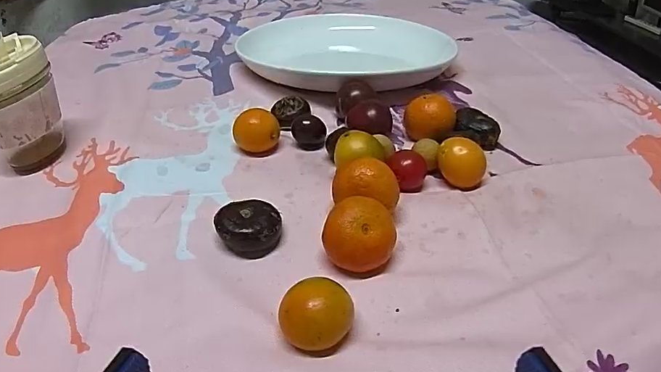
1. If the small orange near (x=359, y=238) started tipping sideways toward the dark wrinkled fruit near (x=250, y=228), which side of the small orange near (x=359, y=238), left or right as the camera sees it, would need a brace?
left
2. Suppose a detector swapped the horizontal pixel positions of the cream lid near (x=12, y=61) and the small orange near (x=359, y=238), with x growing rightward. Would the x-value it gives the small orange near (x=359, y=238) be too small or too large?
too small
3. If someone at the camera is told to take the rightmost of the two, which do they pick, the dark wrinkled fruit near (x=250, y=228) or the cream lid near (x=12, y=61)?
the dark wrinkled fruit
